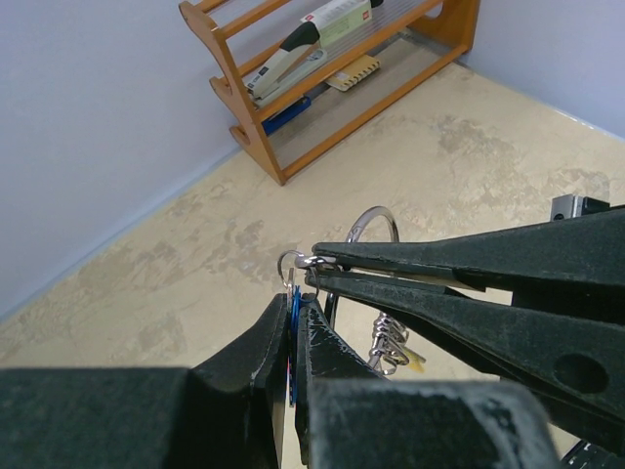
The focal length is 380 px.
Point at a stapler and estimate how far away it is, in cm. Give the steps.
Pixel: (298, 58)
Edge pixels: (274, 53), (299, 80)
Span in the image = sqrt((299 - 274)^2 + (80 - 53)^2) = 37 px
Actual span ≈ 5.5 cm
Depth = focal length * actual span / span in the image = 380 * 5.5 / 37 = 56.5 cm
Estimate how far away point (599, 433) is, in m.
0.098
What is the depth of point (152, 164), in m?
0.728
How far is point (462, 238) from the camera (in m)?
0.102
